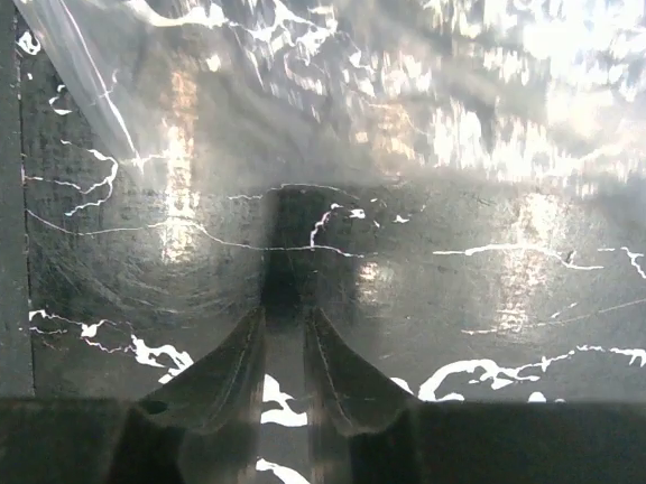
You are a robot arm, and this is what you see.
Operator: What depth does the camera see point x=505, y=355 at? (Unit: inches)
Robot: 6.6 inches
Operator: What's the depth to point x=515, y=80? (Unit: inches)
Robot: 5.6 inches
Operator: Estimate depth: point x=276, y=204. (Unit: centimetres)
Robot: 14.9 centimetres
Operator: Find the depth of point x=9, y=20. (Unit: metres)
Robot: 0.132 metres
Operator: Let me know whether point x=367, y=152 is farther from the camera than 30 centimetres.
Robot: nope
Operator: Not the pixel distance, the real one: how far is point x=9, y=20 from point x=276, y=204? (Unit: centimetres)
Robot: 9.2 centimetres
